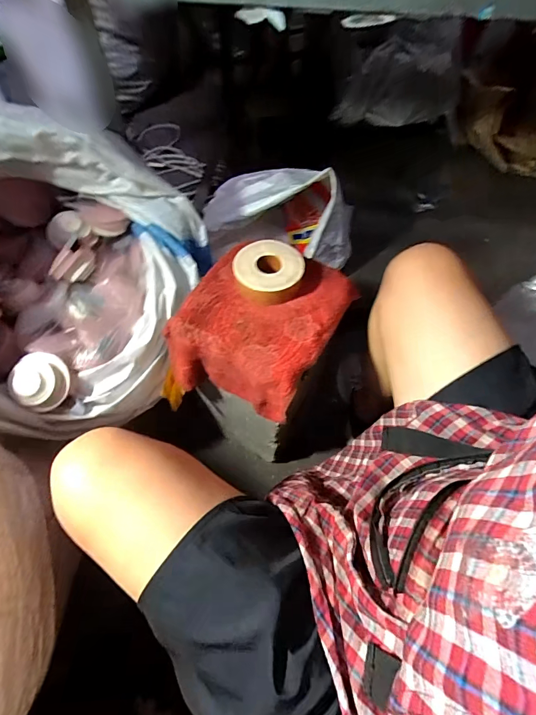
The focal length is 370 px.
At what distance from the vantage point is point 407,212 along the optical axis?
1284mm

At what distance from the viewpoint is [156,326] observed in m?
0.593

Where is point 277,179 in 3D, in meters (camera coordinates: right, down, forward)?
(0.023, -0.413, 0.868)

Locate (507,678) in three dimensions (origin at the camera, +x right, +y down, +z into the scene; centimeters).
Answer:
(9.3, 12.4, 14.4)

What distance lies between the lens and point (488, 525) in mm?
190

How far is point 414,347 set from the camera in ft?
1.649

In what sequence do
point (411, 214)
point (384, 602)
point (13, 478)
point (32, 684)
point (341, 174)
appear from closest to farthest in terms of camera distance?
point (384, 602) < point (32, 684) < point (13, 478) < point (411, 214) < point (341, 174)

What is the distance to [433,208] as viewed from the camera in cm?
128.0

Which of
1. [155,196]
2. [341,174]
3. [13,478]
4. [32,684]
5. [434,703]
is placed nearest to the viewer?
[434,703]

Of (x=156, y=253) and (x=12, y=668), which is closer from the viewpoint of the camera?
(x=12, y=668)

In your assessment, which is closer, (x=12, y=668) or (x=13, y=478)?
(x=12, y=668)

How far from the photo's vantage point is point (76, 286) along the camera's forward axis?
0.633 metres

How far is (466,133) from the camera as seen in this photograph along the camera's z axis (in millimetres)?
1442

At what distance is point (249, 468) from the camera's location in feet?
2.635

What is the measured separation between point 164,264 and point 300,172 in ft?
1.326

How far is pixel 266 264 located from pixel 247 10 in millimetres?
315

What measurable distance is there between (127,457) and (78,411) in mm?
253

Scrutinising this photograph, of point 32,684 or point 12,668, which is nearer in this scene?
point 12,668

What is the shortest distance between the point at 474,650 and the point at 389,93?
4.894ft

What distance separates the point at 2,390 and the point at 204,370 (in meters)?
0.285

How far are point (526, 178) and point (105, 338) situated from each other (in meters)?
1.551

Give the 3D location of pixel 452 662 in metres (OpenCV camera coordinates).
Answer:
(0.084, 0.138, 0.169)

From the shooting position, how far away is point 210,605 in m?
0.302
